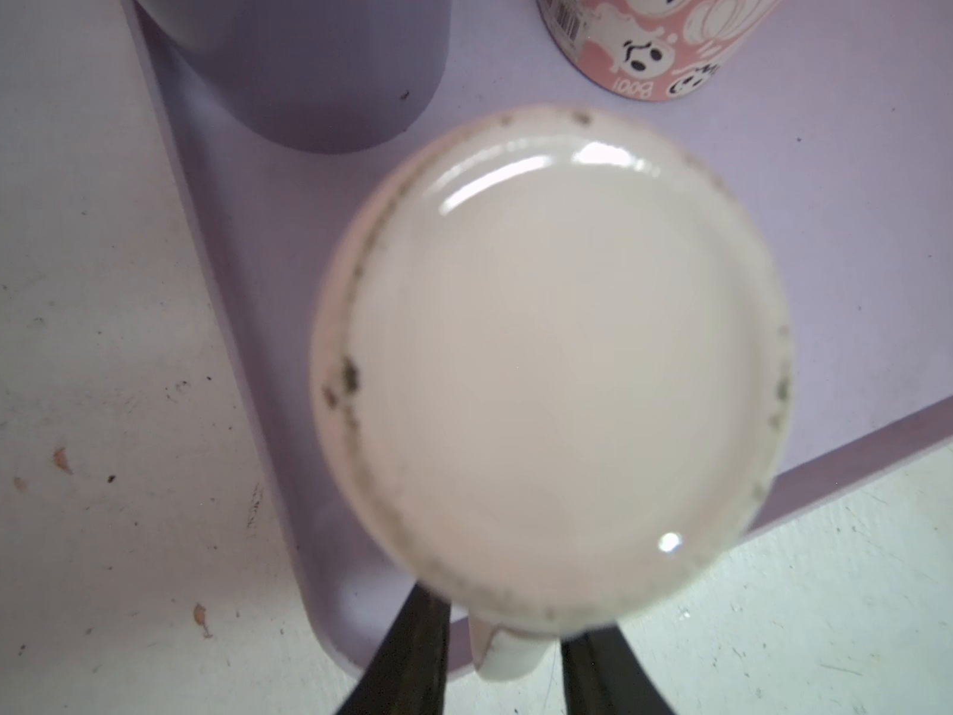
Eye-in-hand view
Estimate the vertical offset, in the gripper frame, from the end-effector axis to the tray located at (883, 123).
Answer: 9.3 cm up
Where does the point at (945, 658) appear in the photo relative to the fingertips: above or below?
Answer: below
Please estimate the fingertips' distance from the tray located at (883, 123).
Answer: 23.4 cm
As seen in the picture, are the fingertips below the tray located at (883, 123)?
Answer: yes
